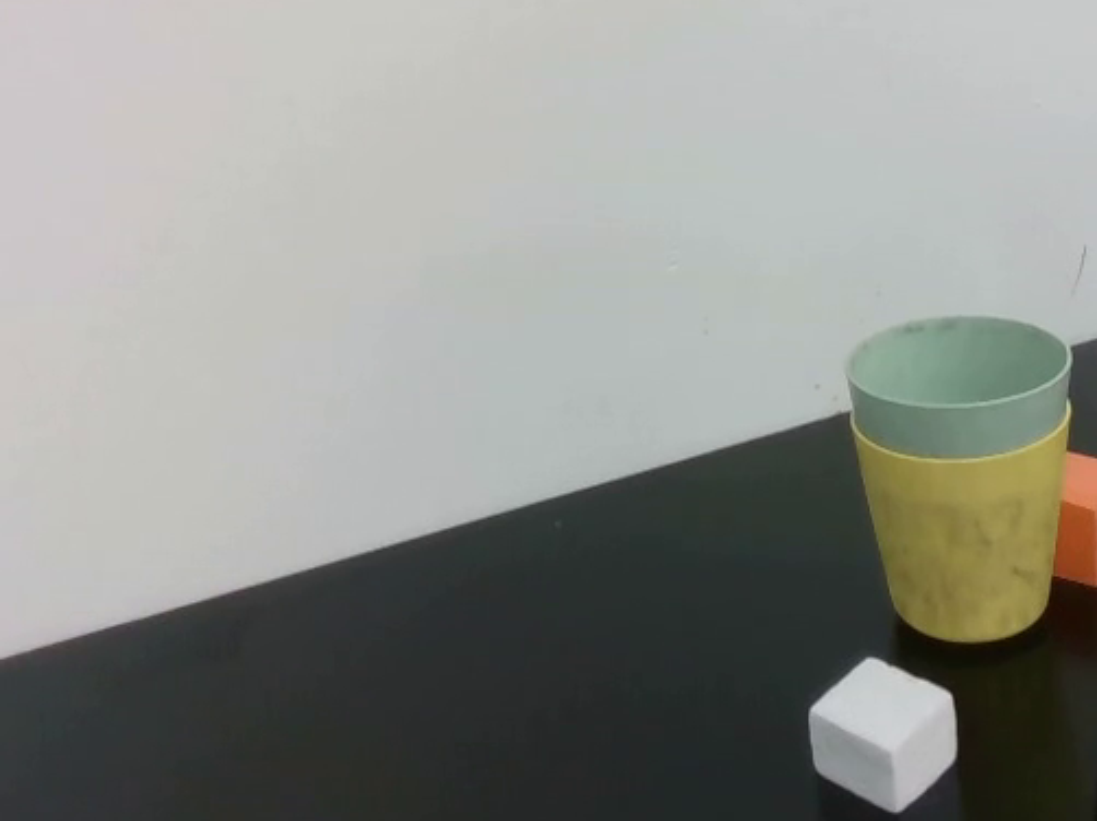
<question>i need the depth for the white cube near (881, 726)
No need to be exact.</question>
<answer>About 43 cm.</answer>
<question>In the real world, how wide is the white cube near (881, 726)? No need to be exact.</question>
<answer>About 5 cm.</answer>
